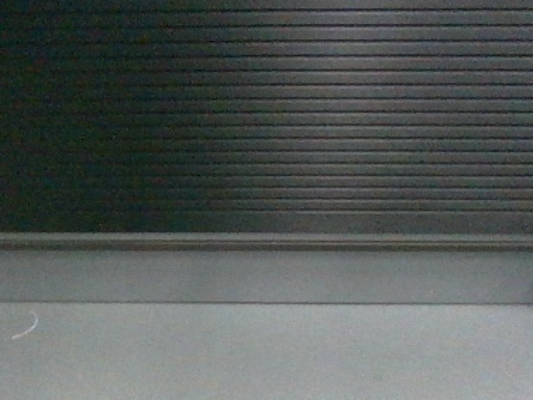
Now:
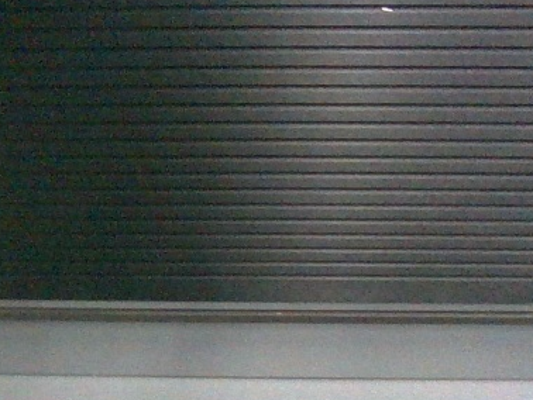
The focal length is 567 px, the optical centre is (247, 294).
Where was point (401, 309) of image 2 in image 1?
[373, 238]
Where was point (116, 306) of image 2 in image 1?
[140, 237]
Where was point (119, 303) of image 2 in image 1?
[142, 235]
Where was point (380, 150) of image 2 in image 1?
[354, 104]
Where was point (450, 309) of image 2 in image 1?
[413, 238]
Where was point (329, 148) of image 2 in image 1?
[314, 103]
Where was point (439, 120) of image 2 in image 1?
[400, 80]
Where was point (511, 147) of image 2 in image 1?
[457, 102]
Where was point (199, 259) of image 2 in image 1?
[209, 197]
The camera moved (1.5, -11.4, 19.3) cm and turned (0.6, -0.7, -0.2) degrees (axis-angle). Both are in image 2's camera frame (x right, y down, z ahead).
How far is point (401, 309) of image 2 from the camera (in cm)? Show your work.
Same point in image 1: (373, 238)
Lens distortion: small
Without the rotation = (373, 238) rotated by (-0.6, 0.7, 0.2) degrees = (380, 244)
Shift in y = 244 - 309 = -65 px
Pixels from centre = 244 - 294 = -50 px
Depth = (focal length * move down - pixels from centre * move ahead) / shift = (567 * (-11.4) - (-50) * 19.3) / (-65) = (-6463.8 - (-965)) / (-65) = -5498.8 / (-65) = 84.6 cm
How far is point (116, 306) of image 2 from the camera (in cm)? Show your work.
Same point in image 1: (140, 237)
Lens distortion: small
Without the rotation = (140, 237) rotated by (-0.6, 0.7, 0.2) degrees = (147, 243)
Shift in y = 243 - 306 = -63 px
Pixels from centre = 243 - 294 = -51 px
Depth = (focal length * move down - pixels from centre * move ahead) / shift = (567 * (-11.4) - (-51) * 19.3) / (-63) = (-6463.8 - (-984.3)) / (-63) = -5479.5 / (-63) = 87.0 cm
